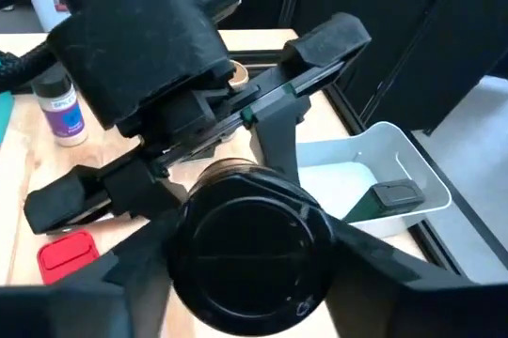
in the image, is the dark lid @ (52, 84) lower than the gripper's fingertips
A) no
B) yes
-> A
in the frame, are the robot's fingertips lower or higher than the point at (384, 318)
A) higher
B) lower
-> A
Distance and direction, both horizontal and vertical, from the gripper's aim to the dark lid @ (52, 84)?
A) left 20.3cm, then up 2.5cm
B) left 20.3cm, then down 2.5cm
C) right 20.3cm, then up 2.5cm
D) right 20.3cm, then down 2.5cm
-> A
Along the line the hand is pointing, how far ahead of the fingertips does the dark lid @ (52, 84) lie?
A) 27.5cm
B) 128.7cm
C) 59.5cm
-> A
